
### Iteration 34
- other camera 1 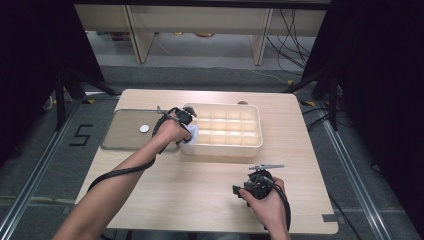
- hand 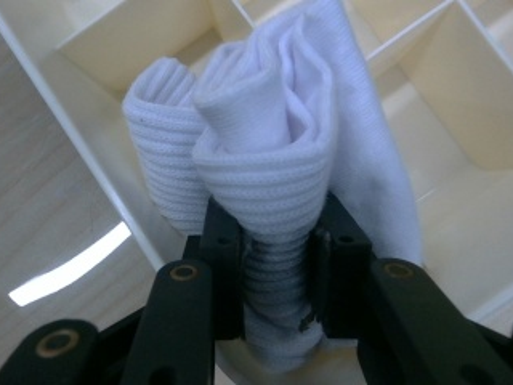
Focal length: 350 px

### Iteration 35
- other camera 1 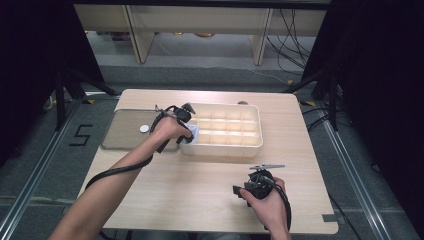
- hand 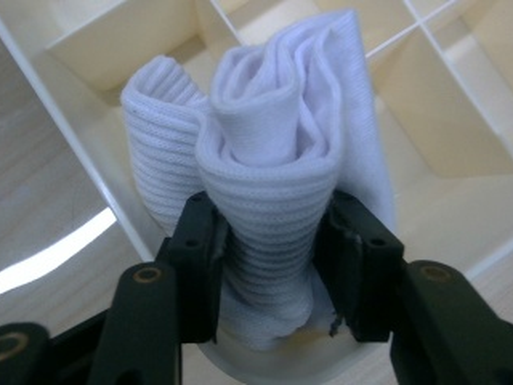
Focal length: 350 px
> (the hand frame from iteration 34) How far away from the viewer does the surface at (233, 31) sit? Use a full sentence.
The surface at (233, 31) sits 0.135 m from the camera.
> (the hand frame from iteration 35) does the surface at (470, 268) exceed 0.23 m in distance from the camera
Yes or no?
No
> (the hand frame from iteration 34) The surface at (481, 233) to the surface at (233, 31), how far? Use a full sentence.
Measured point to point, the surface at (481, 233) and the surface at (233, 31) are 0.112 m apart.
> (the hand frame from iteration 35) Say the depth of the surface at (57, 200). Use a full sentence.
The distance between the lens and the surface at (57, 200) is 0.159 m.
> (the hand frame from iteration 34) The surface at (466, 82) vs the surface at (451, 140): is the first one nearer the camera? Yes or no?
Yes
